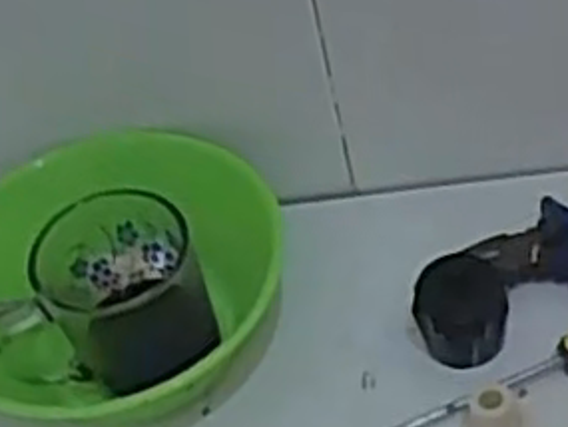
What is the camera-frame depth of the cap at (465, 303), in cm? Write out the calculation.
Opposite edges: (462, 251), (462, 369)
True size across the view ≈ 5.8 cm
Size in pixels = 369 - 251 = 118 px
Focal length ≈ 1280 px
Depth = focal length × true size / size in pixels = 1280 × 5.8 / 118 = 62.9 cm
